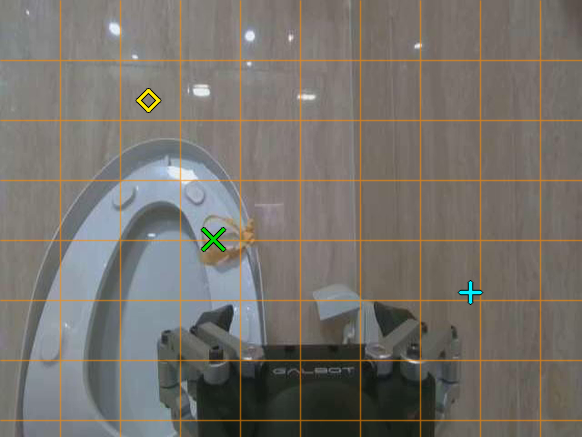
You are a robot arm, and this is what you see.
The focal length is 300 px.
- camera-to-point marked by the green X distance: 48 cm
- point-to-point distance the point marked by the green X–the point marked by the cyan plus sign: 37 cm
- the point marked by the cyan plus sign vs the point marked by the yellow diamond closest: the point marked by the cyan plus sign
